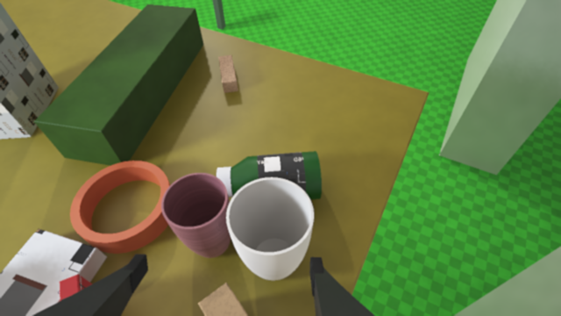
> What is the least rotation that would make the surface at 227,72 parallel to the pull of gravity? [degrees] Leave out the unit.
90
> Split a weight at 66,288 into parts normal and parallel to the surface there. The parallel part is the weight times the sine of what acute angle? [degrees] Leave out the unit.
0
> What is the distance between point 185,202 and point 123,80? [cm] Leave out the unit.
18.3
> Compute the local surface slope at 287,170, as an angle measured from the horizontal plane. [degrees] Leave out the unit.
20
